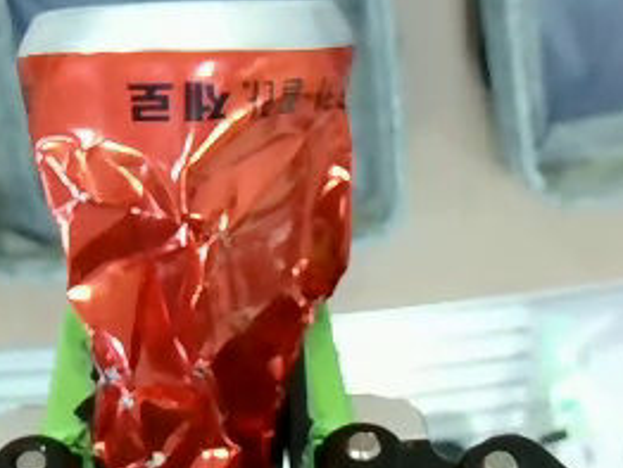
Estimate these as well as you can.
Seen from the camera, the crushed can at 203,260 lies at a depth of 11 centimetres.
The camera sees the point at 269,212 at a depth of 11 centimetres.
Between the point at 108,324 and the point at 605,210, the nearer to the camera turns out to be the point at 108,324.
